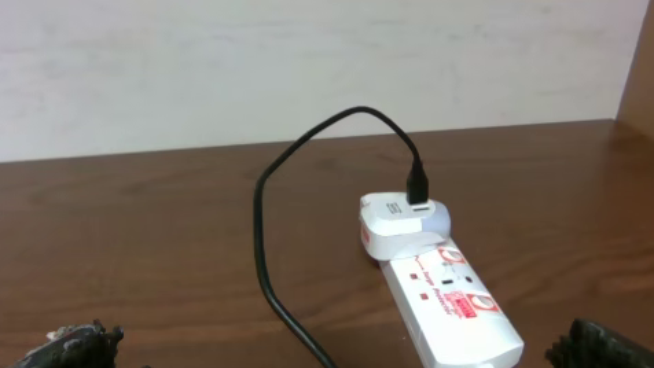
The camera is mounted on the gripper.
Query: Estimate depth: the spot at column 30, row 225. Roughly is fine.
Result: 45 centimeters
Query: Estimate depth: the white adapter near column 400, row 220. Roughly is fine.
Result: 34 centimeters
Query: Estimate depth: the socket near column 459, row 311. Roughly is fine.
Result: 29 centimeters
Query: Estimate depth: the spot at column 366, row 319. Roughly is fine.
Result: 32 centimeters
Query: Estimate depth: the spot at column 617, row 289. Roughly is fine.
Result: 35 centimeters
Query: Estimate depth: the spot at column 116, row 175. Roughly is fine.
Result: 54 centimeters
